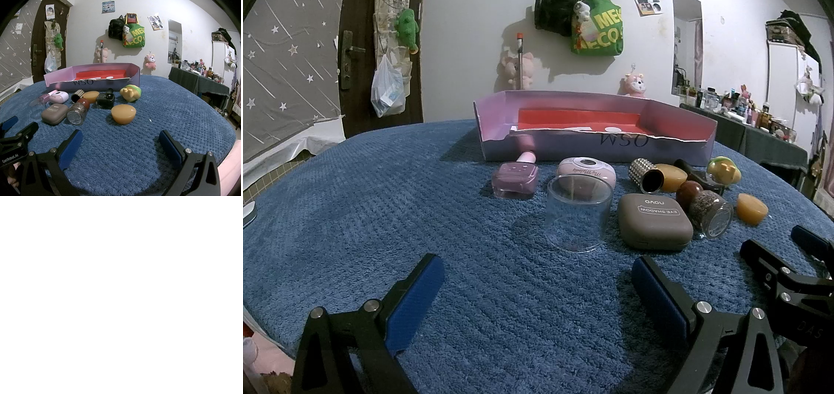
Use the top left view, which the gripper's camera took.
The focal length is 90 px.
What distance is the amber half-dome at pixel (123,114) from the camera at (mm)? 131 millimeters
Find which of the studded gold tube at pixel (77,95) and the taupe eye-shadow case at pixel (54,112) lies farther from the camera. The studded gold tube
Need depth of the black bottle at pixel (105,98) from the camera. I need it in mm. 169 millimeters
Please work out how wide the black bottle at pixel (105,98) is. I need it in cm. 4 centimeters
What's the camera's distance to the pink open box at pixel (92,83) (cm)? 23 centimeters
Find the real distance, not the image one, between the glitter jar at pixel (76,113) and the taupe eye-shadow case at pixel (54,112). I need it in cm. 5 centimeters
